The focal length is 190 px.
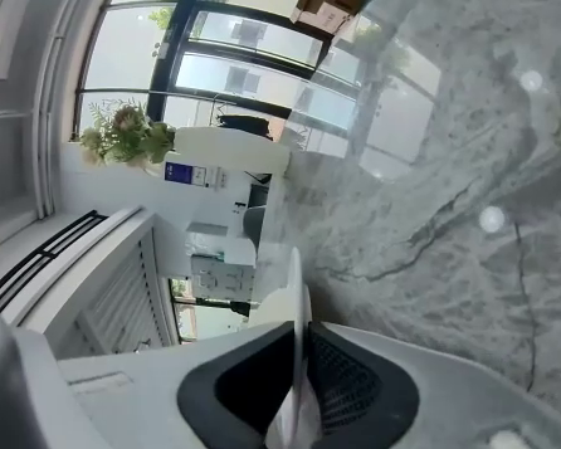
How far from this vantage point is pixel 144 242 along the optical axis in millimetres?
3251

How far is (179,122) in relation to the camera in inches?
114.38

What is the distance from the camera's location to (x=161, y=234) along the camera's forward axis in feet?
10.960

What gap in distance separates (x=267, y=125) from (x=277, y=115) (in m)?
0.673

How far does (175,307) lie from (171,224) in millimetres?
2489

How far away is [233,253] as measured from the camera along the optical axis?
3.143m

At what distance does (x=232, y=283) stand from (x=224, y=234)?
3.088ft

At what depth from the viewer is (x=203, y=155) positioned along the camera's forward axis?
337mm

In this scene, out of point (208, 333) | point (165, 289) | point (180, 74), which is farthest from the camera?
point (208, 333)

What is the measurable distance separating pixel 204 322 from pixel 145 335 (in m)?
1.588

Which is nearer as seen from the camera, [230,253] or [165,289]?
[230,253]

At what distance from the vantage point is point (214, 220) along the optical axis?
3347 mm

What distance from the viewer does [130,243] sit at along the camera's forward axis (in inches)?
97.41

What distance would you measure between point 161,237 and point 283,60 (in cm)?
378.4

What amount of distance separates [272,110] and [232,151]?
3204 mm

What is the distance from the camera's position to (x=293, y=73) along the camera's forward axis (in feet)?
9.027

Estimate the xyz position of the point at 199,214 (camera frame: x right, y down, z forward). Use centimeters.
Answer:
(-143.1, -18.1, 327.4)

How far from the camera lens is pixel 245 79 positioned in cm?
276.2

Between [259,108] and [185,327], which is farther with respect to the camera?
[185,327]

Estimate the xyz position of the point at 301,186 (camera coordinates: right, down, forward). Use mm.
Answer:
(28, -52, 259)

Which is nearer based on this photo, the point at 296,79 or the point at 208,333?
the point at 296,79

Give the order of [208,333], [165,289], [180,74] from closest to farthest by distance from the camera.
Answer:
[180,74], [165,289], [208,333]

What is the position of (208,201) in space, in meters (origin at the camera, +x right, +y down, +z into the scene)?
(-1.242, -0.389, 3.202)
